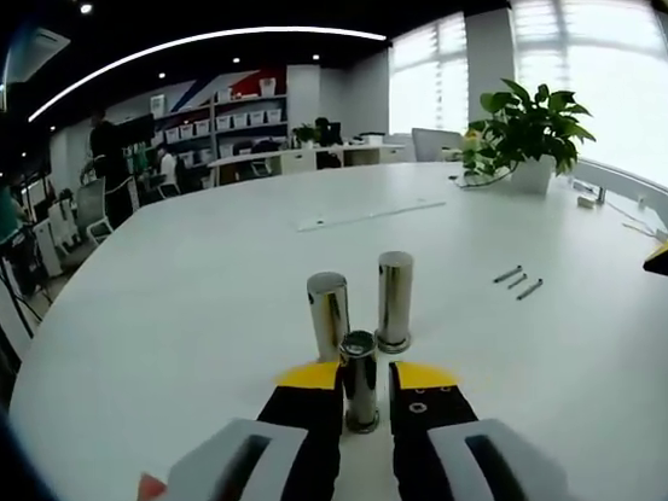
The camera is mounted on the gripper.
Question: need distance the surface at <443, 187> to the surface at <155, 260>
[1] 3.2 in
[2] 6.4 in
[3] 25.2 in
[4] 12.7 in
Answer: 3

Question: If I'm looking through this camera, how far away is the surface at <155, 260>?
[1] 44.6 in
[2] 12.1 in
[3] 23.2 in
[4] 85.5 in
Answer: 2

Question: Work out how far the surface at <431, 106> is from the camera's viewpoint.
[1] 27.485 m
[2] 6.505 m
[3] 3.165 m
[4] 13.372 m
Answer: 3

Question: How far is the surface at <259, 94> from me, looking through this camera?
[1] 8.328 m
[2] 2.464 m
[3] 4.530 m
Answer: 3

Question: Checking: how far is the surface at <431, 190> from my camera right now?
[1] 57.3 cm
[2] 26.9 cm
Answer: 1

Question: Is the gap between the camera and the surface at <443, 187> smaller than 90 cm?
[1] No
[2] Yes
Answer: 2

